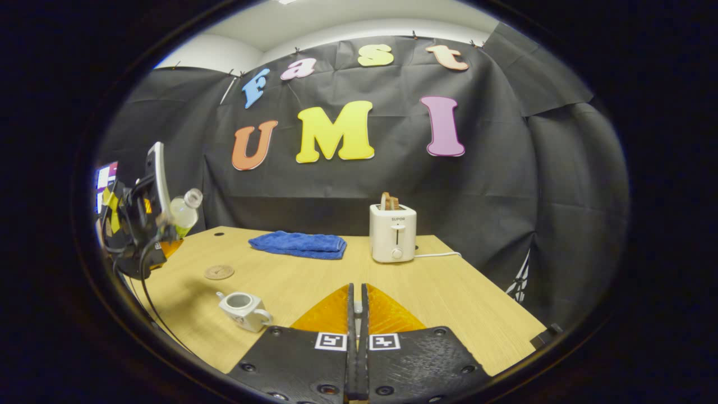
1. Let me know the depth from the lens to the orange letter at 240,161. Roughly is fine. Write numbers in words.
eighty-two centimetres
